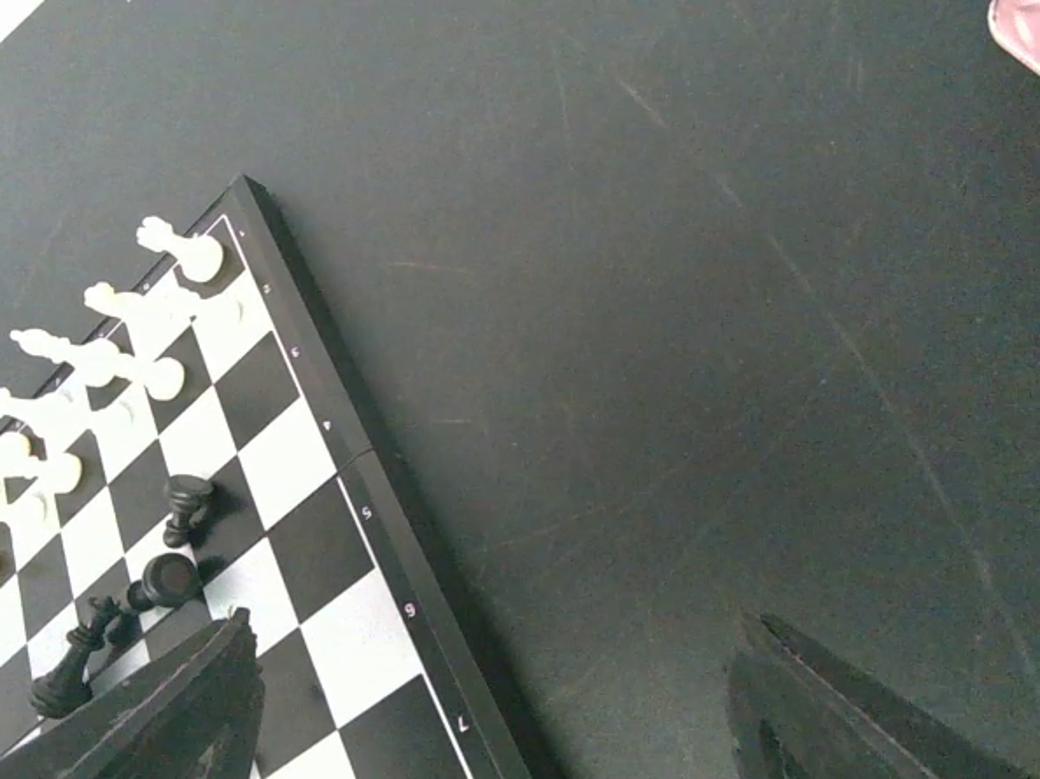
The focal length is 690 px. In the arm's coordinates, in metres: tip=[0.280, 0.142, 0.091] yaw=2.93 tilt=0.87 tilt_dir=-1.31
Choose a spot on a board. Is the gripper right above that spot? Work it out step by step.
Board: at (384, 739)
Where the gripper would land: (655, 642)
Gap right in the picture: about -0.069 m
Gap up in the picture: about -0.025 m
Picture right, in the arm's axes = (cos(yaw), sin(yaw)) = (cos(2.93), sin(2.93)) = (-0.978, 0.210)
Picture up, in the arm's axes = (-sin(yaw), cos(yaw)) = (-0.210, -0.978)
Move = gap right * picture right + gap up * picture up = -0.069 * (-0.978, 0.210) + (-0.025) * (-0.210, -0.978) = (0.073, 0.010) m
Goal = tip + move = (0.280, 0.142) + (0.073, 0.010) = (0.353, 0.152) m
Length of the move = sqrt(0.073^2 + 0.010^2) = 0.074 m
Lined up (within 0.02 m)? 0.074 >= 0.02, so no
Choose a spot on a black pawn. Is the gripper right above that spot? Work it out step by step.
Black pawn: at (189, 492)
Where the gripper would land: (655, 642)
Gap right in the picture: about -0.142 m
Gap up in the picture: about 0.045 m
Picture right, in the arm's axes = (cos(yaw), sin(yaw)) = (cos(2.93), sin(2.93)) = (-0.978, 0.210)
Picture up, in the arm's axes = (-sin(yaw), cos(yaw)) = (-0.210, -0.978)
Move = gap right * picture right + gap up * picture up = -0.142 * (-0.978, 0.210) + 0.045 * (-0.210, -0.978) = (0.129, -0.074) m
Goal = tip + move = (0.280, 0.142) + (0.129, -0.074) = (0.409, 0.068) m
Length of the move = sqrt(0.129^2 + (-0.074)^2) = 0.149 m
Lined up (within 0.02 m)? 0.149 >= 0.02, so no
